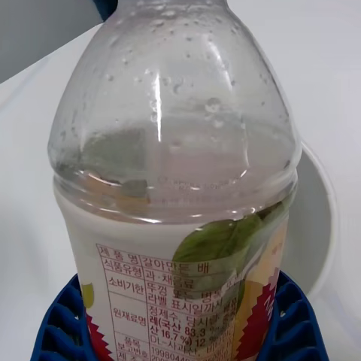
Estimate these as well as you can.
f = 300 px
- estimated depth of the spot at pixel 345,313: 16.5 inches
- the spot at pixel 24,258 distance from viewpoint: 19.7 inches
- farther from lens, the spot at pixel 302,35 or the spot at pixel 332,294: The spot at pixel 302,35
- closer: the spot at pixel 303,1 or the spot at pixel 35,301: The spot at pixel 35,301
- camera depth of the spot at pixel 329,329: 16.3 inches
